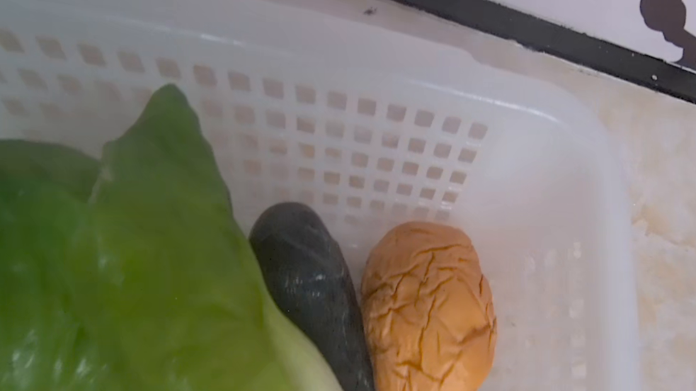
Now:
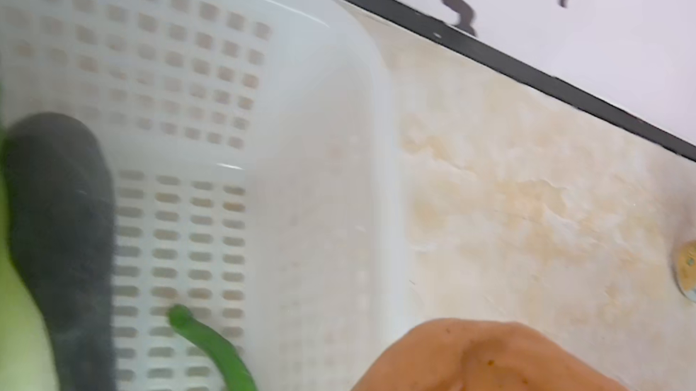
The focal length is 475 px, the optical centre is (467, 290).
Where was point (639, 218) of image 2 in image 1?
out of view
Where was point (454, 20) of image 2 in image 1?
[676, 57]
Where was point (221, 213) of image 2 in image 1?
hidden
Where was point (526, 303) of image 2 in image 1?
out of view
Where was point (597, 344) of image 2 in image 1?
out of view
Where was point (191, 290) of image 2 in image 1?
hidden
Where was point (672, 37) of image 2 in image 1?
out of view
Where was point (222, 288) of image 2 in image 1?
hidden
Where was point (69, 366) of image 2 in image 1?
out of view
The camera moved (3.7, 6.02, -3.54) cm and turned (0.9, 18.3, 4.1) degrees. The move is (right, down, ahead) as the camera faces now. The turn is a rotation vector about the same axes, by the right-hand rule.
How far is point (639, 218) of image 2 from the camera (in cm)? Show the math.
In image 1: out of view, so can't triangulate
Estimated depth ≈ 50.1 cm
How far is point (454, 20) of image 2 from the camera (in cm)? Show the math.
In image 1: (676, 57)
Lens distortion: small, but non-square pixels can throw off triangulation
Estimated depth ≈ 42.4 cm
